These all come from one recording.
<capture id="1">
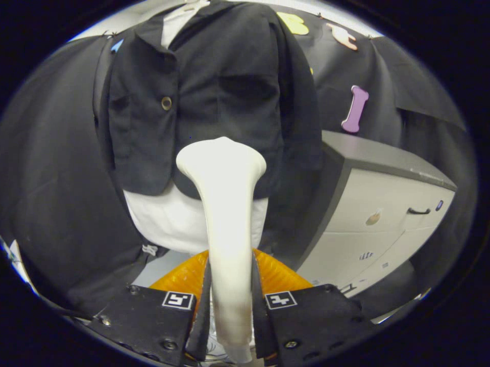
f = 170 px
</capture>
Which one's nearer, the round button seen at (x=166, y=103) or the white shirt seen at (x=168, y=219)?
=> round button
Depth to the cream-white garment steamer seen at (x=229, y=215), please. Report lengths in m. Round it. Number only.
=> 0.13
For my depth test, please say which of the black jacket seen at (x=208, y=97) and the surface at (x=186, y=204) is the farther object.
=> surface at (x=186, y=204)
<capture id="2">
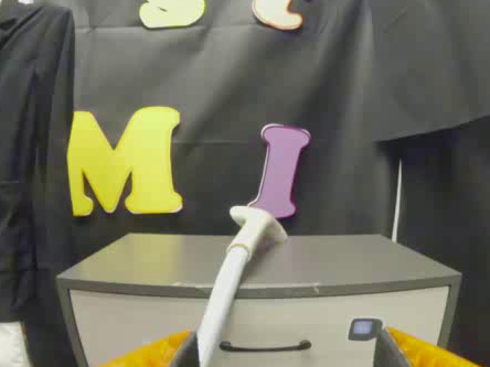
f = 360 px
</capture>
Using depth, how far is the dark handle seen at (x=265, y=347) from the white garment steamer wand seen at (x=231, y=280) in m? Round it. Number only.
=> 0.12
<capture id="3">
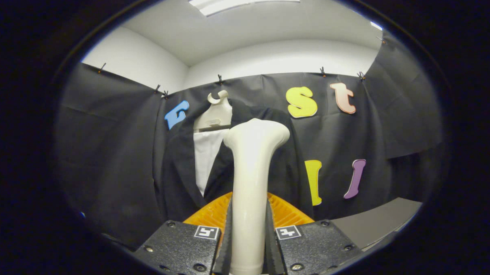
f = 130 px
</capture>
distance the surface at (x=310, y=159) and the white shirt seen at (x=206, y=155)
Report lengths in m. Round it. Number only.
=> 0.58
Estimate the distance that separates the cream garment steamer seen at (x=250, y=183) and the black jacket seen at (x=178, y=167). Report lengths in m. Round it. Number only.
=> 0.27
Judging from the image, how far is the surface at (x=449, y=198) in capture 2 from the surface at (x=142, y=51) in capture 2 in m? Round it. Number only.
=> 0.94
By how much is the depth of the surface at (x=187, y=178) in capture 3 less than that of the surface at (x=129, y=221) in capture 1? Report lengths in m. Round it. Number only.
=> 0.75
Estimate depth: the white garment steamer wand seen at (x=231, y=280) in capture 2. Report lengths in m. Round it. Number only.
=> 0.42
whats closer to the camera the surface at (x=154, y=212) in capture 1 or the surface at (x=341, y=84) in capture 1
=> surface at (x=154, y=212) in capture 1
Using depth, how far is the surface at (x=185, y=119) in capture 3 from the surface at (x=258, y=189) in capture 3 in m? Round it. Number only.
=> 0.35
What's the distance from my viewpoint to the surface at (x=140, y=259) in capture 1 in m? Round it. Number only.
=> 1.04
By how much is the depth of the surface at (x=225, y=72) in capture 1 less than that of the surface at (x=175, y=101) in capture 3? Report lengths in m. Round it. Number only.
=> 0.80
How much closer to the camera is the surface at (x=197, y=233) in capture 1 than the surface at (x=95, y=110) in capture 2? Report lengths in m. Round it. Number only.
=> 0.57
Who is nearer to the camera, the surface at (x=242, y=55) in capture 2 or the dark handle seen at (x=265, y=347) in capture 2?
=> dark handle seen at (x=265, y=347) in capture 2
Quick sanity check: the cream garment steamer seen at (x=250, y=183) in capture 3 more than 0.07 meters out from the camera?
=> Yep
